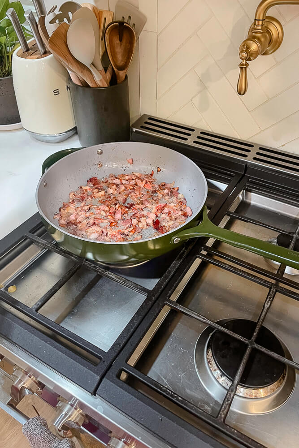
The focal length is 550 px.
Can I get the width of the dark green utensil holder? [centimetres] 14.0 centimeters.
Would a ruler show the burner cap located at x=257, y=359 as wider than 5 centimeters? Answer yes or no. Yes.
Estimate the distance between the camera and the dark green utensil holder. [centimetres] 102.8 centimeters.
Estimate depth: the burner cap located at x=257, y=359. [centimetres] 77.3 centimeters.
